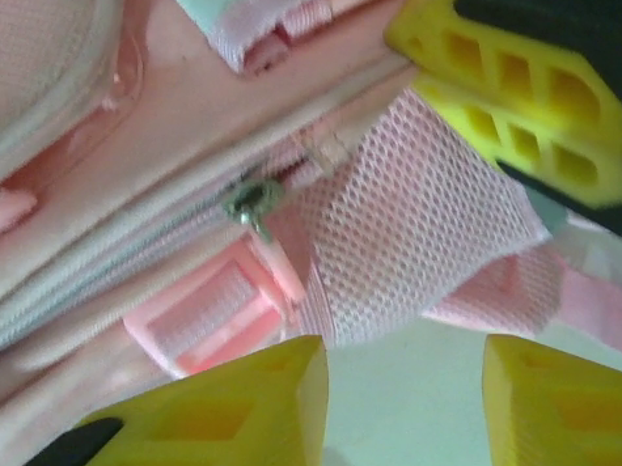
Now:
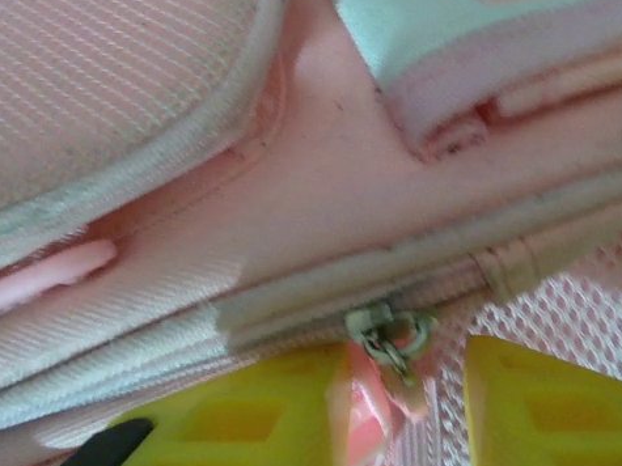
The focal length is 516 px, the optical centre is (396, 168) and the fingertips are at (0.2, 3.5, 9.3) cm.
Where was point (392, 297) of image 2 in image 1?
[244, 177]
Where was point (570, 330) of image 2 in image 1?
[396, 195]
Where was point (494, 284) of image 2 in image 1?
[310, 153]
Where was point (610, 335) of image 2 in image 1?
[422, 191]
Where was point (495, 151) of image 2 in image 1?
[296, 64]
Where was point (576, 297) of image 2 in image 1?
[396, 172]
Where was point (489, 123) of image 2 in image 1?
[289, 44]
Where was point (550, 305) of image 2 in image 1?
[380, 182]
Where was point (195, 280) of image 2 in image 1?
[106, 198]
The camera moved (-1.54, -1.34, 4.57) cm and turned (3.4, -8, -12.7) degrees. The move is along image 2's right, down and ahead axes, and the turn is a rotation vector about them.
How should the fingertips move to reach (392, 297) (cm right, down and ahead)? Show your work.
In image 1: (244, 177)
Lens distortion: small
With the camera's turn undone = (244, 177) rotated by (-3.4, 8, 12.7) degrees = (317, 182)
Parallax in y = 182 − 297 = -115 px
Pixels from centre = 182 − 168 = 14 px
Depth = (focal length × move down − pixels from centre × move ahead) / parallax = (516 × (-1.34) − 14 × 4.57) / (-115) = (-691.44 − 63.98) / (-115) = -755.42 / (-115) = 6.6 cm
Right of the camera = (x − centre x) × depth / focal length = (392 − 396) × 6.6 / 516 = -0.1 cm
Down from the camera = (y − centre y) × depth / focal length = (297 − 168) × 6.6 / 516 = 1.6 cm
From the fingertips = (right, down, depth) − fingertips = (-0.1, 1.6, 6.6) − (0.2, 3.5, 9.3) = (-0.3, -1.9, -2.7) cm
Between the fingers? no
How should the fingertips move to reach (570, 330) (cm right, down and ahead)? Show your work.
In image 1: (396, 195)
Lens distortion: small
With the camera's turn undone = (396, 195) rotated by (-3.4, 8, 12.7) degrees = (459, 233)
Parallax in x = 459 − 570 = -111 px
Pixels from centre = 459 − 396 = 63 px
Depth = (focal length × move right − pixels from centre × move ahead) / parallax = (516 × (-1.54) − 63 × 4.57) / (-111) = (-794.64 − 287.91) / (-111) = -1082.55 / (-111) = 9.8 cm
Right of the camera = (x − centre x) × depth / focal length = (570 − 396) × 9.8 / 516 = 3.3 cm
Down from the camera = (y − centre y) × depth / focal length = (330 − 168) × 9.8 / 516 = 3.1 cm
From the fingertips = (right, down, depth) − fingertips = (3.3, 3.1, 9.8) − (0.2, 3.5, 9.3) = (3.1, -0.4, 0.5) cm
Between the fingers? maybe
